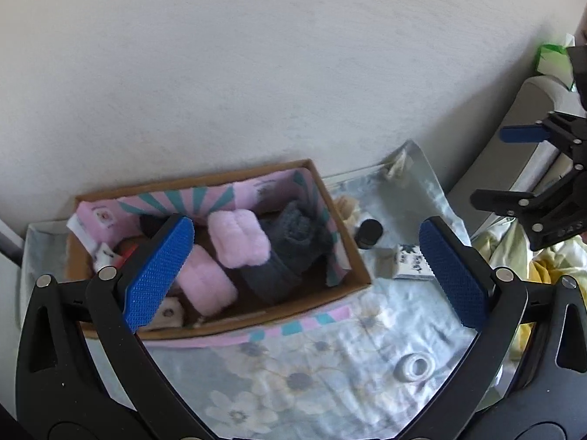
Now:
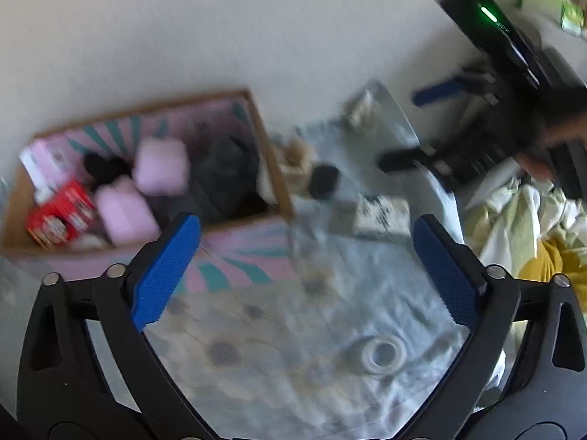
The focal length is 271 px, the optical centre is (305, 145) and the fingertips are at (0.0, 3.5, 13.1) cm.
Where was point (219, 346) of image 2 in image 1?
[295, 376]
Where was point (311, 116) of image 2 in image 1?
[353, 173]
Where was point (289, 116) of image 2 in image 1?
[335, 173]
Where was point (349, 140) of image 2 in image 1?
[383, 191]
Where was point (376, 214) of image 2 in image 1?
[412, 261]
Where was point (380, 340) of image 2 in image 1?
[416, 357]
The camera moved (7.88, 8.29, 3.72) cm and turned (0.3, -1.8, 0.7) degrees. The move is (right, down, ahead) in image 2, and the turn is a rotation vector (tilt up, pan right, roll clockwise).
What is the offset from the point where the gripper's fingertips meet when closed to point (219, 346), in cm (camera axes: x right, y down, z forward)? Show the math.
In image 1: (295, 376)
Lens distortion: too large to triangulate
Depth by eye ≈ 18.6 cm
Right of the camera ≈ -7.8 cm
Down from the camera ≈ 18.3 cm
Offset = (right, down, depth) - fingertips = (-7.8, 18.3, 18.6) - (0.0, 3.5, 13.1) = (-7.8, 14.8, 5.5) cm
Would closing now pinch that exact spot? no
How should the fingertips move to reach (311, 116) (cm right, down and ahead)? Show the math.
In image 1: (353, 173)
Lens distortion: small
Corrected for the turn = (353, 173) rotated by (-0.3, 1.8, -0.7) degrees = (362, 174)
Parallax in y = 174 - 116 = 58 px
Pixels from centre = 174 - 145 = 29 px
Depth = (focal length · move down - pixels from centre · move ahead) / parallax = (271 · 8.29 - 29 · 3.72) / 58 = (2246.59 - 107.88) / 58 = 2138.71 / 58 = 36.9 cm
Right of the camera = (x - centre x) · depth / focal length = (311 - 305) · 36.9 / 271 = 0.8 cm
Down from the camera = (y - centre y) · depth / focal length = (116 - 145) · 36.9 / 271 = -3.9 cm
Offset = (right, down, depth) - fingertips = (0.8, -3.9, 36.9) - (0.0, 3.5, 13.1) = (0.8, -7.4, 23.8) cm
Would closing now pinch that exact spot? no
